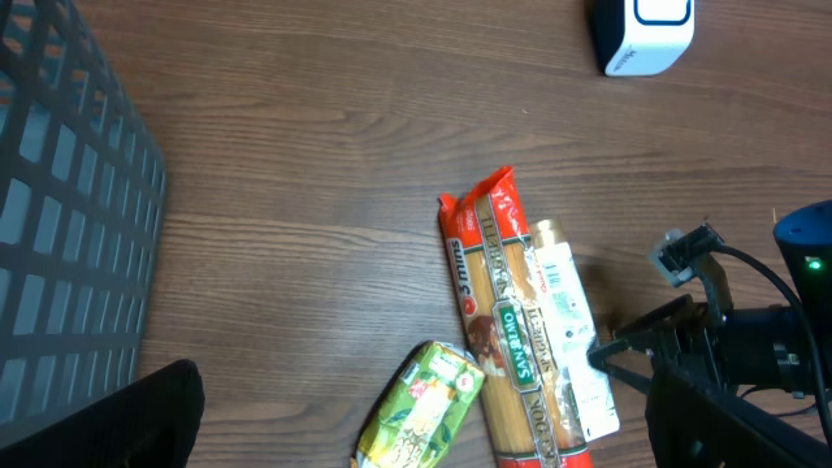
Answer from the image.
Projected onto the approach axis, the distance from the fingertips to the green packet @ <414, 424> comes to 0.175 m.
